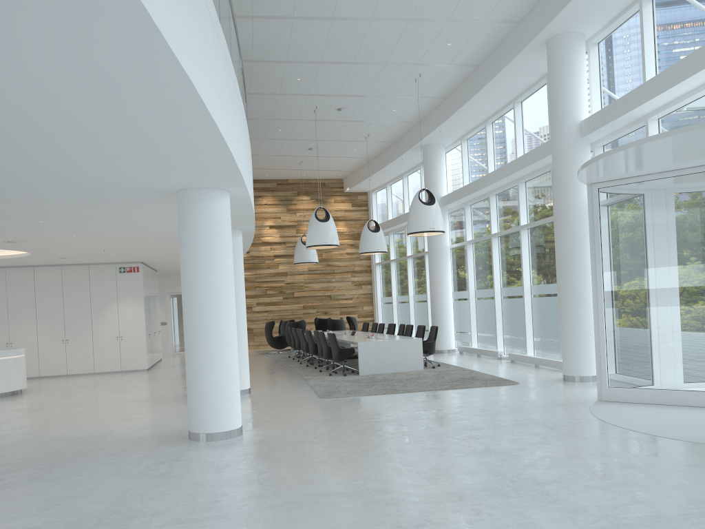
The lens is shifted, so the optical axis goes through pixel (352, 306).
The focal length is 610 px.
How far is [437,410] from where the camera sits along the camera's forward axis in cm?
877

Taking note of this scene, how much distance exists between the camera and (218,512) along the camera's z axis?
480 cm

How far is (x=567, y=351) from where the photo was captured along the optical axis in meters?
10.9

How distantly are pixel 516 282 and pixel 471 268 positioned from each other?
8.23 feet

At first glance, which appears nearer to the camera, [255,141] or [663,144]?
[663,144]

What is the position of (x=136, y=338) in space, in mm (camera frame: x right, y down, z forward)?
(-6081, 893, 17201)

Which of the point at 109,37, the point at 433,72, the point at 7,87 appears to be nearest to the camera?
the point at 109,37

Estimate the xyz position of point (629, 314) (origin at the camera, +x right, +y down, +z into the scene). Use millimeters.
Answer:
(3862, 106, 8508)

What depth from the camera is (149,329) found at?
18.2 meters

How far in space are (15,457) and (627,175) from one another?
27.9 feet

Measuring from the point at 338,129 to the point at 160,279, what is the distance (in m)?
9.72

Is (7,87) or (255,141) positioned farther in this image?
(255,141)

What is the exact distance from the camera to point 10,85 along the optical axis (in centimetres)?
393

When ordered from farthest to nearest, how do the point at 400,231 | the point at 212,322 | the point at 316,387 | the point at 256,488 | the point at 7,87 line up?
the point at 400,231 → the point at 316,387 → the point at 212,322 → the point at 256,488 → the point at 7,87

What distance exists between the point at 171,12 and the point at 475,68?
11392 millimetres

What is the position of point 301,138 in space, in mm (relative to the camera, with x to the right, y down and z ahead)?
(-1537, -5121, 18541)

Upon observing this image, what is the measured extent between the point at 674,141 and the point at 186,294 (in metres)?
5.78

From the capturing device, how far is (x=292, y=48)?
1210 centimetres

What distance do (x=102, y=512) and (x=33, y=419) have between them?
5.74m

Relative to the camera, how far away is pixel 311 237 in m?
15.5

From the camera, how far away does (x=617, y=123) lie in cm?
993

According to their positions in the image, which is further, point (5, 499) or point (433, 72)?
point (433, 72)

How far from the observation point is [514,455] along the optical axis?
6.05 m
